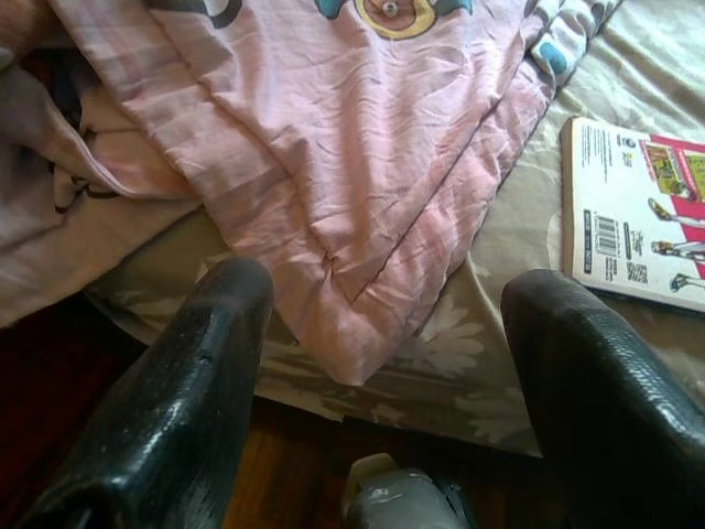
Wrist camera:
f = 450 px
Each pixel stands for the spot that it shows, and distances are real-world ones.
| distance between the spot at pixel (155, 68) and the spot at pixel (28, 121) | 8 cm |
| distance between the spot at pixel (537, 336) and the spot at pixel (392, 159) | 23 cm |
| camera-to-spot at pixel (486, 222) distance | 32 cm |
| the spot at pixel (28, 121) z distance from camera | 27 cm |
| line length the spot at pixel (290, 376) to the spot at pixel (687, 116) | 43 cm |
